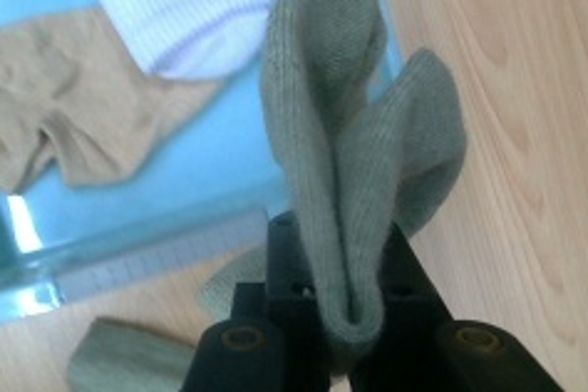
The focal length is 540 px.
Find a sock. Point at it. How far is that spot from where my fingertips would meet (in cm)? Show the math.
Where the fingertips would meet: at (317, 261), depth: about 11.2 cm
Sock: at (33, 95), depth: about 25.3 cm
Forward = object depth - fingertip depth = 25.3 - 11.2 = 14.1 cm
Right of the fingertips: about -12.2 cm
Down from the fingertips: about -7.0 cm
Distance = sqrt(forward^2 + right^2 + down^2) = sqrt(14.1^2 + (-12.2)^2 + (-7.0)^2) = 19.9 cm
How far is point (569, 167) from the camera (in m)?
0.308
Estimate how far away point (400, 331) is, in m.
0.079
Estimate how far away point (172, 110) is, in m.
0.259
